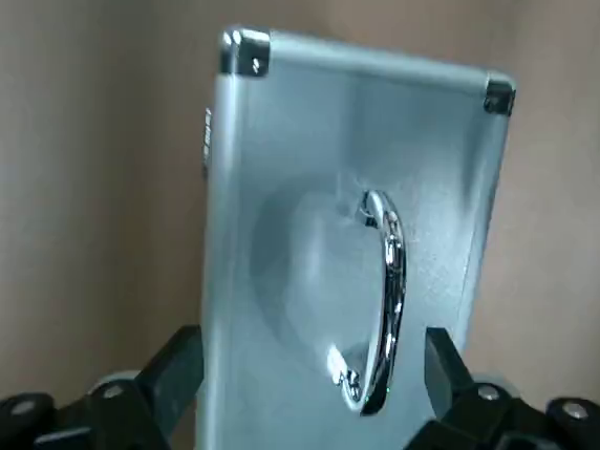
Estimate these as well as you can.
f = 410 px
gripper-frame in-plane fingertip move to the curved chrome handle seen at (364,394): right: 2.0 cm, down: 3.9 cm
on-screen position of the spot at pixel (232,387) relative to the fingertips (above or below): below
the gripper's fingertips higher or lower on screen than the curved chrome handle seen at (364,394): higher
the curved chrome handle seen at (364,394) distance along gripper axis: 2.4 cm
